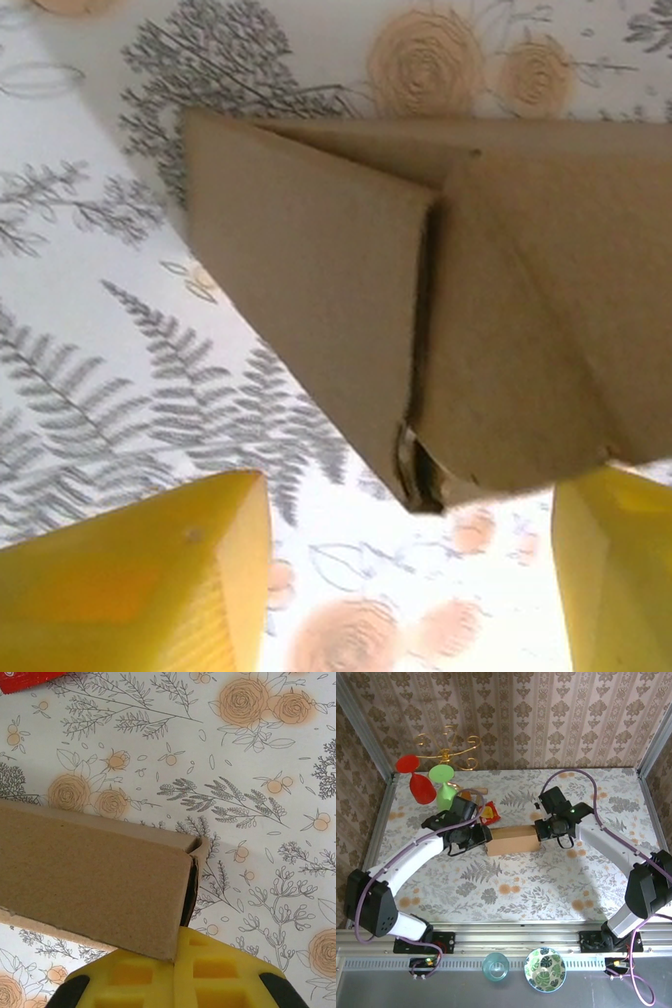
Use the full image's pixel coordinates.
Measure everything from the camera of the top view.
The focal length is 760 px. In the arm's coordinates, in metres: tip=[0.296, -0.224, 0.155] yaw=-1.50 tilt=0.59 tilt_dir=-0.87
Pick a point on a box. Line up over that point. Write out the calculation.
Box: at (549, 284)
Spot straight below the gripper: (383, 478)
Error right in the picture ≈ 0.008 m
Error up in the picture ≈ 0.030 m
Picture right, in the arm's axes = (cos(yaw), sin(yaw)) = (cos(-1.50), sin(-1.50)) = (0.071, -0.997)
Picture up, in the arm's axes = (-sin(yaw), cos(yaw)) = (0.997, 0.071)
Move = error right × picture right + error up × picture up = 0.008 × (0.071, -0.997) + 0.030 × (0.997, 0.071) = (0.030, -0.006) m
Target = tip + move = (0.296, -0.224) + (0.030, -0.006) = (0.326, -0.230) m
Length of the move = √(0.030² + (-0.006)²) = 0.031 m
Lined up already (within 0.02 m)? 0.031 ≥ 0.02, so no
